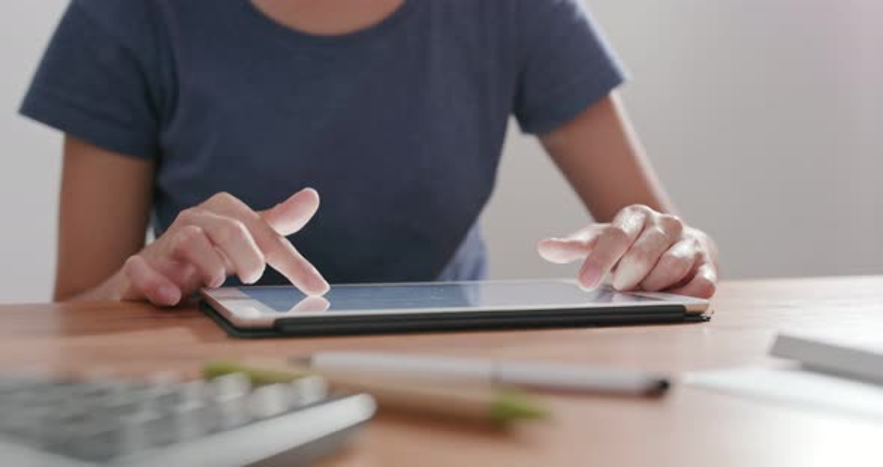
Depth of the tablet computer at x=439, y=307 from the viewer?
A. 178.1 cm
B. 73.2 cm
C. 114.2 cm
B.
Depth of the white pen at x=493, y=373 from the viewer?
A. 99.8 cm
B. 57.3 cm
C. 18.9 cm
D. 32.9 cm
B.
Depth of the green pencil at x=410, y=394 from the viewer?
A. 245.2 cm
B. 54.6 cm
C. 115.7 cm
B.
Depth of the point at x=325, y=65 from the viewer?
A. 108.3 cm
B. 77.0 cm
A.
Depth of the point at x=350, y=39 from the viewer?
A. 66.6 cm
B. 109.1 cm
B.
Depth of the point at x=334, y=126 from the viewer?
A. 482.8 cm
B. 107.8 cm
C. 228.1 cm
B.
